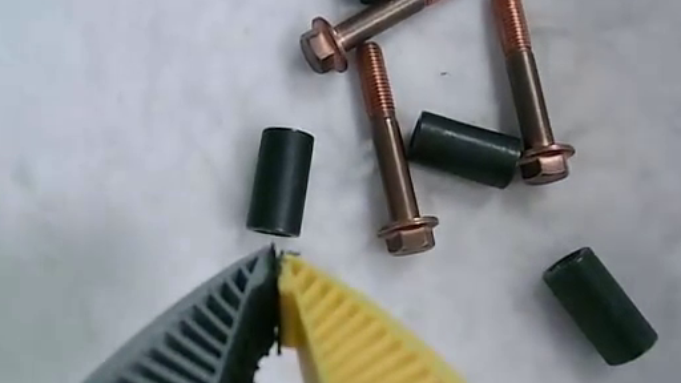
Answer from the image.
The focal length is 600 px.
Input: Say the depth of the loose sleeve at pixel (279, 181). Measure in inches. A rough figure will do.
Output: 8
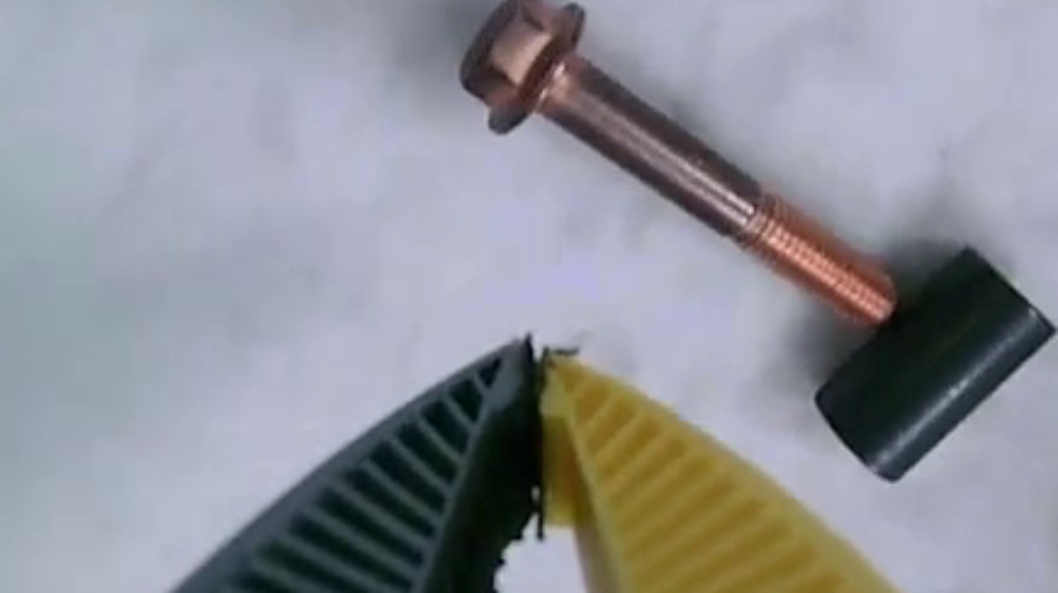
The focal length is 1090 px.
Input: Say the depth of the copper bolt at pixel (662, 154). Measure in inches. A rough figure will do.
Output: 6
